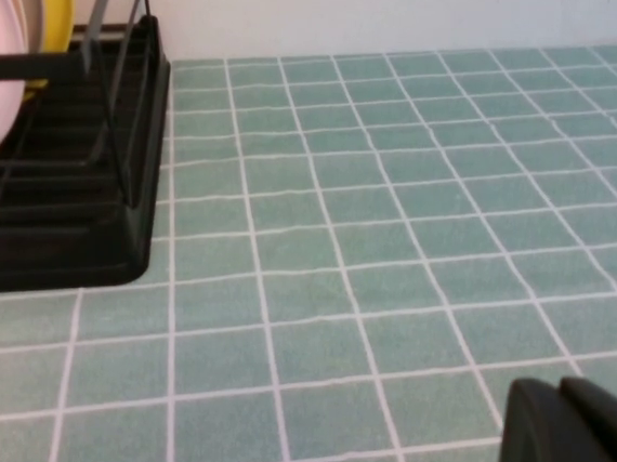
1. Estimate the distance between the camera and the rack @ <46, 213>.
About 12.7 in
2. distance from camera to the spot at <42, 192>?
About 13.8 in
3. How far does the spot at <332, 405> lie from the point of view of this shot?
About 11.2 in
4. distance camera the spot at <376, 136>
About 18.0 in
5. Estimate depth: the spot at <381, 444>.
About 10.7 in
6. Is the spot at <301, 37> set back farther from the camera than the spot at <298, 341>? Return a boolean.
True
